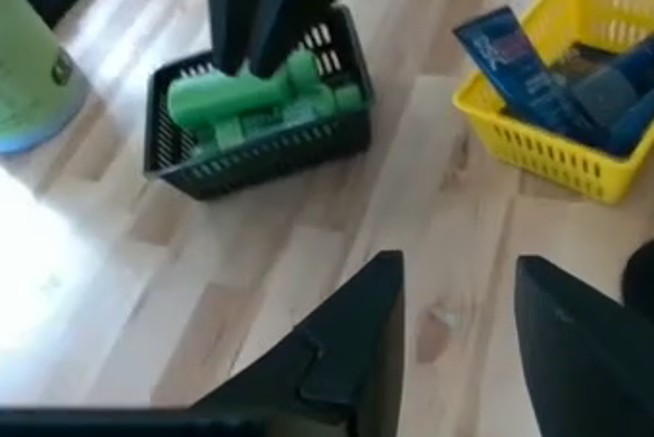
If a grasp were aimed at the exact centre of this view, on which side of the gripper would the yellow basket at column 608, row 2 be, right or left?
right
Poking the yellow basket at column 608, row 2 so it moves toward the image's vertical centre line: left or right side?
right
